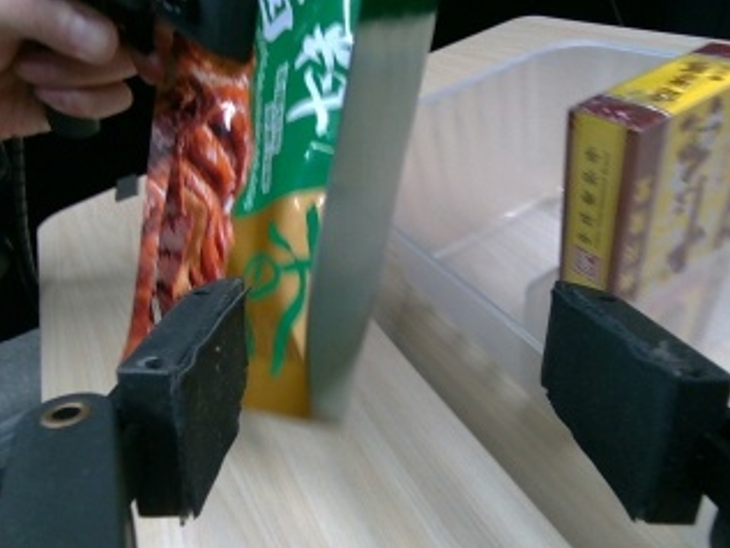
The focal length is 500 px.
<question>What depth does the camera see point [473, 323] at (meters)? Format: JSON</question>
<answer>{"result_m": 0.225}</answer>
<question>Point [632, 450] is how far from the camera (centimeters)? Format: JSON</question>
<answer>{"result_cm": 7.7}</answer>
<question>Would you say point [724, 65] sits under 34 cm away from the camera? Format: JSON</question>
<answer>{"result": true}</answer>
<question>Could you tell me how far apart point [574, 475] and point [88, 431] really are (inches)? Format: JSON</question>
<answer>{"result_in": 7.2}</answer>
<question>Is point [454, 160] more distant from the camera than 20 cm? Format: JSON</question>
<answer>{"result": true}</answer>
